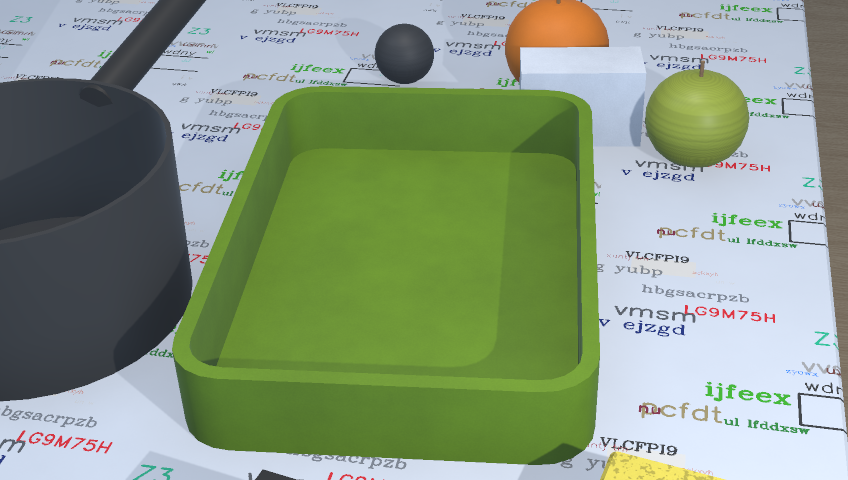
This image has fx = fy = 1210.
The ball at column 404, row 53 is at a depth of 0.848 m.
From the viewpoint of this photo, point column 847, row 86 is 2.532 m away.
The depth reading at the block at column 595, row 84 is 0.770 m.
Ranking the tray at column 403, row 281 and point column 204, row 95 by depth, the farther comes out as point column 204, row 95.
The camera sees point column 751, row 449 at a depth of 0.563 m.
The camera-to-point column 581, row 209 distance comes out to 0.653 m.
